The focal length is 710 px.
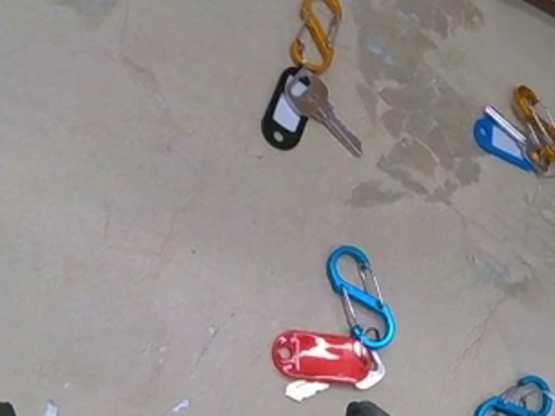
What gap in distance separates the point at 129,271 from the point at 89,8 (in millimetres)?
127

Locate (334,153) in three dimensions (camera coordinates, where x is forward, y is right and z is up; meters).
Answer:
(0.371, 0.028, 0.027)

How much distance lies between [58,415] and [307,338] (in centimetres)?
11.7

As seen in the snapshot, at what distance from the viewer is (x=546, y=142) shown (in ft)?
1.449

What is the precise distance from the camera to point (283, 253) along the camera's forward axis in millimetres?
337

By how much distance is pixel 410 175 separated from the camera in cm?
39.0

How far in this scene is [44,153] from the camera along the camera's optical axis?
0.300 metres

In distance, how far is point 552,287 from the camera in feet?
1.343

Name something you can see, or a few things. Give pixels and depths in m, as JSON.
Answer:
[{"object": "red-tagged key", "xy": [327, 355], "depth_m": 0.321}, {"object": "blue S-clip", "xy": [363, 295], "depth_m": 0.343}]

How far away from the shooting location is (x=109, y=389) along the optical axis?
0.276 meters

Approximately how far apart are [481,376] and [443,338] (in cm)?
2.9

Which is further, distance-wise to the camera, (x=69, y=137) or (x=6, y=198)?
(x=69, y=137)

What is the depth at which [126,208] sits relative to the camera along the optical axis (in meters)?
0.308

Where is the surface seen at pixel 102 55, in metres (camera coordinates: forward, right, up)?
(0.330, -0.081, 0.069)

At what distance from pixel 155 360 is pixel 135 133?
0.104 metres

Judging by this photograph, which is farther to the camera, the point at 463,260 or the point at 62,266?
the point at 463,260

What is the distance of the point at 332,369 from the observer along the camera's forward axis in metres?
0.320

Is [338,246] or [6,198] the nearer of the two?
[6,198]
